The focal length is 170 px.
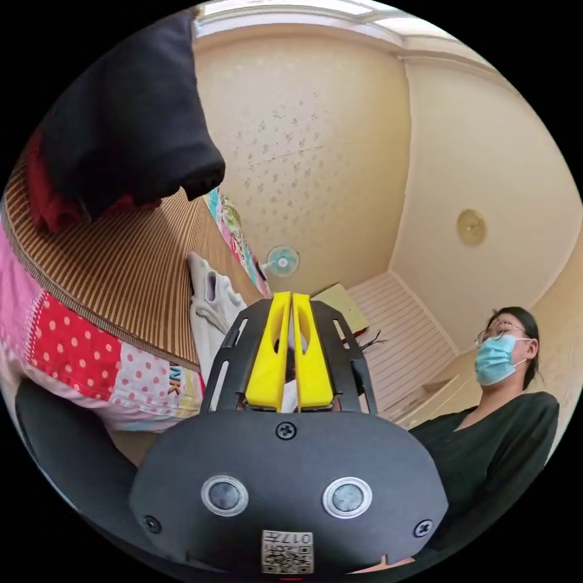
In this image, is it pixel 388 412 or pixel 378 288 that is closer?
pixel 388 412

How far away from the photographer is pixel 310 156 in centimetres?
147.8

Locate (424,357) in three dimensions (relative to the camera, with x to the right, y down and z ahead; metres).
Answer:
(2.508, 1.134, 2.586)

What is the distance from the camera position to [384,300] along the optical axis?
11.028 feet

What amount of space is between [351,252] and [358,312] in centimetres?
108.0

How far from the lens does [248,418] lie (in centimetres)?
4.9

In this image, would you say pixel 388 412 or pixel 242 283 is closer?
pixel 242 283

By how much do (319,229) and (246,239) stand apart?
101.8 cm

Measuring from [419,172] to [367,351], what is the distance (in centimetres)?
318.6

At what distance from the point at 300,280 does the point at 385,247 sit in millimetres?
1907

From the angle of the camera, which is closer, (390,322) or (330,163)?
(330,163)

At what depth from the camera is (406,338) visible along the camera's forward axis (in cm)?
285.7

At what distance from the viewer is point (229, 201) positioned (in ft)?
4.834

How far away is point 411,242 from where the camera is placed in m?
2.765

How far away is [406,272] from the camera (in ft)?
10.566

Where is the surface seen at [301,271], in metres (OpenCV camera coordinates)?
(0.133, -0.421, 2.753)

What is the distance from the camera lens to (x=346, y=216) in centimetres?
224.3

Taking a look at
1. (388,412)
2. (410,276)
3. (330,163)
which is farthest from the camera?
(410,276)

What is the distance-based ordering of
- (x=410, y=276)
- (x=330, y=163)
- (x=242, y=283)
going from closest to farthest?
(x=242, y=283), (x=330, y=163), (x=410, y=276)

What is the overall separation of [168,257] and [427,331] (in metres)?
3.971

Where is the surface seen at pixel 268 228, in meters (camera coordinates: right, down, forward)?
(-0.304, -0.835, 1.967)

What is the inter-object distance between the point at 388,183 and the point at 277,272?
2.158 m

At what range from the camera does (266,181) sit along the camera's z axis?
60.71 inches
